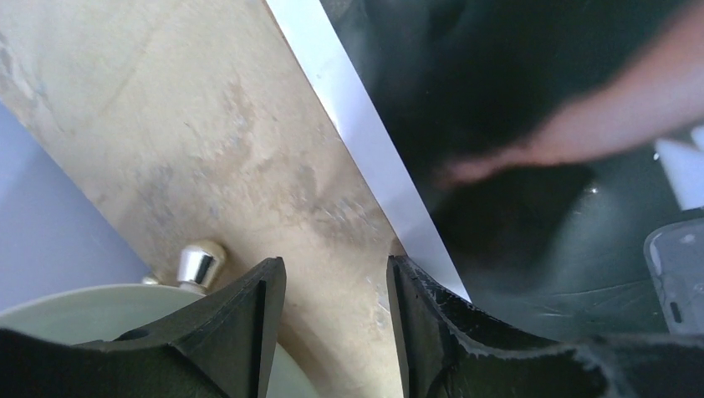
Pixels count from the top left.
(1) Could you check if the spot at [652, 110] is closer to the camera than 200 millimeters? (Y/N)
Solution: Y
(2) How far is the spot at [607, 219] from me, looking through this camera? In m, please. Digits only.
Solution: 0.103
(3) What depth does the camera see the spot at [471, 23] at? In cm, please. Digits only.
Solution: 9.2
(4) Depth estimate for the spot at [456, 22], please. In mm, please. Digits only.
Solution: 94
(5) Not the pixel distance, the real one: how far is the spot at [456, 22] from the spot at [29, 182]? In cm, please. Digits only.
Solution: 34.8
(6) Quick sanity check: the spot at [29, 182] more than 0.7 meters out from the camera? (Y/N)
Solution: N
